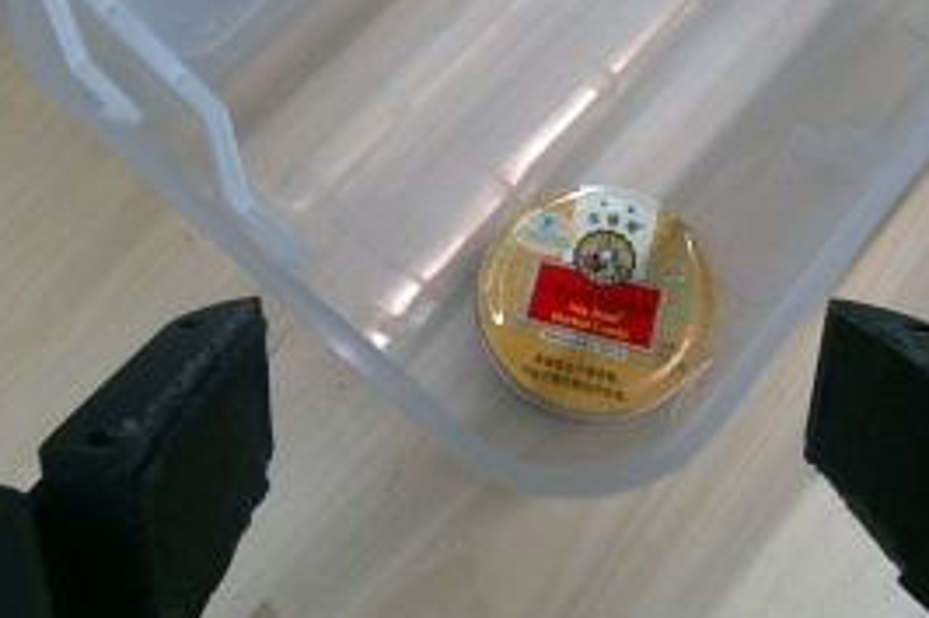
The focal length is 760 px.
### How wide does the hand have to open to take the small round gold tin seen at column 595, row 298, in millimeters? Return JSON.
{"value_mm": 69}

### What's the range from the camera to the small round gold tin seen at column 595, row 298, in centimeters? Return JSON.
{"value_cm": 22.0}

